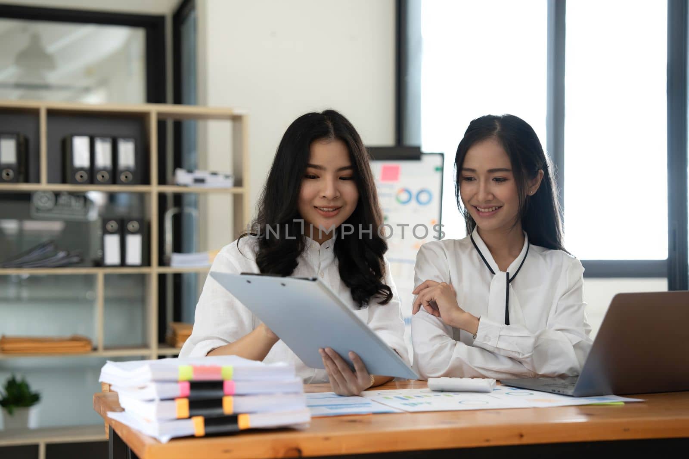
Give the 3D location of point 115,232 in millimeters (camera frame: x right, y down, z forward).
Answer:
(-1141, 13, 3670)

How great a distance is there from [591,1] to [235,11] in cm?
198

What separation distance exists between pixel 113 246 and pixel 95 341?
0.98 m

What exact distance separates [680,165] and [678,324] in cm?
153

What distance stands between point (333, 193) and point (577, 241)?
6.14 feet

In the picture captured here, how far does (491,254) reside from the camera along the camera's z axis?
6.62 ft

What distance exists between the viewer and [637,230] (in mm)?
3064

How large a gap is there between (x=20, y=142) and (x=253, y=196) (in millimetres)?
1267

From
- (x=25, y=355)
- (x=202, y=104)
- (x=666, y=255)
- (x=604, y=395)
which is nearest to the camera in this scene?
(x=604, y=395)

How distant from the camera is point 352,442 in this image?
104 cm

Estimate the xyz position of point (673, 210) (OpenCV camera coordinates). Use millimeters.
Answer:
(1218, -72, 2727)

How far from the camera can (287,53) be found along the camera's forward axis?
4.32m

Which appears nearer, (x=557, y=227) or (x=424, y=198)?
(x=557, y=227)

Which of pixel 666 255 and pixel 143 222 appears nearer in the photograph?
pixel 666 255

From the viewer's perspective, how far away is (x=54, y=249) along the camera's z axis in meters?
3.66

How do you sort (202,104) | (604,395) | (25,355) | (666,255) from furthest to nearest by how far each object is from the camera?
(202,104) > (25,355) > (666,255) > (604,395)

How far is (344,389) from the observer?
54.3 inches

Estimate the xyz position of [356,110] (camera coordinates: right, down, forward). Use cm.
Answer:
(7, -72, 446)

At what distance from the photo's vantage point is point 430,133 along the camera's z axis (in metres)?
4.19

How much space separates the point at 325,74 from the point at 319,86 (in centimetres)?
8

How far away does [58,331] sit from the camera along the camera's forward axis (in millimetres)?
4344

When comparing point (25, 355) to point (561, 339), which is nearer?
point (561, 339)

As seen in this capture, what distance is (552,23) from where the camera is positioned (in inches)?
132
